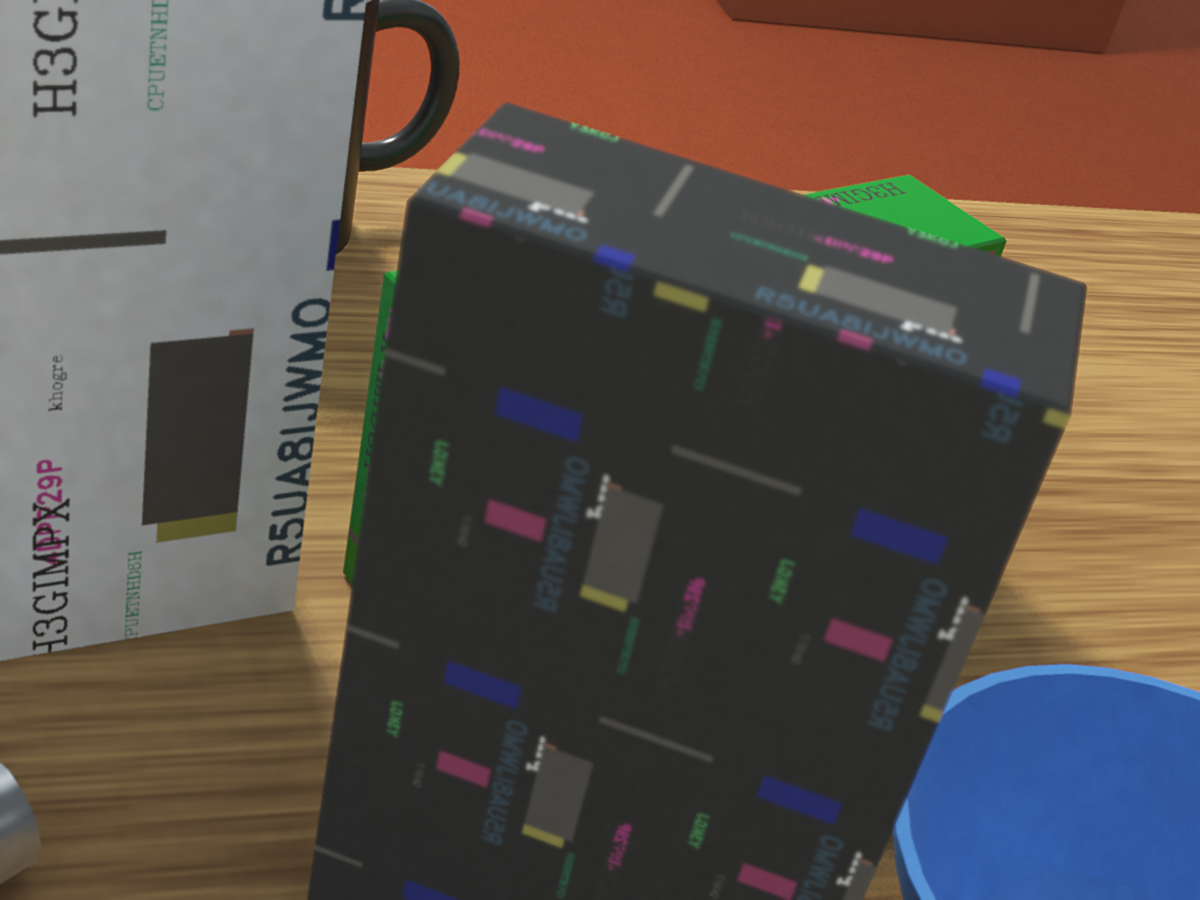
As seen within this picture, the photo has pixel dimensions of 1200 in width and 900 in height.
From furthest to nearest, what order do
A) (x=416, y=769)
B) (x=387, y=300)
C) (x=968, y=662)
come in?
(x=968, y=662) → (x=387, y=300) → (x=416, y=769)

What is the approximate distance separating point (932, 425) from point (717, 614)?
48 millimetres

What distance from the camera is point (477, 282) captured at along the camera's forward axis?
0.785 ft

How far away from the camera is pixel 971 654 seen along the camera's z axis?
45.9cm

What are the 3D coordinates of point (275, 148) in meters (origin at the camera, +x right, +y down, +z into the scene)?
(-0.065, -0.061, 0.341)

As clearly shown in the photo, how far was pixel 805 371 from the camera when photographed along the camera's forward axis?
0.23 metres

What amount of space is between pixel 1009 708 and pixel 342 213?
0.28 m

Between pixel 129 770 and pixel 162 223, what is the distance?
0.12 metres

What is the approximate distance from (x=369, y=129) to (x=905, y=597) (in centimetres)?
198.9

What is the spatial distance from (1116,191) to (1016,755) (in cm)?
222.2

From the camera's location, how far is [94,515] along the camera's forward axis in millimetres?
375

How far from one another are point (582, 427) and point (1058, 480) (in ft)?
1.08

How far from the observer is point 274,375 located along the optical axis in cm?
37.4

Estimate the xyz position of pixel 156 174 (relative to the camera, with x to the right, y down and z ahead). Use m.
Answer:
(-0.087, -0.054, 0.332)

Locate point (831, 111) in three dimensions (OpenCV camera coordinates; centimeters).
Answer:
(34.3, -50.2, 250.3)

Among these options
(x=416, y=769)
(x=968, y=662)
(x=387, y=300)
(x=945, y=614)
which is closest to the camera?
(x=945, y=614)

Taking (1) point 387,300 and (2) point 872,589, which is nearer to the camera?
(2) point 872,589

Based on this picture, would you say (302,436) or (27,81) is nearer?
(27,81)

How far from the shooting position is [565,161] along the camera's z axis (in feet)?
0.83

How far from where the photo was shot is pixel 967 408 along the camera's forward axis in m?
0.23

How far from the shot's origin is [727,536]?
249 mm

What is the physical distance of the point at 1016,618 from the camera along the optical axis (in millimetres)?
476
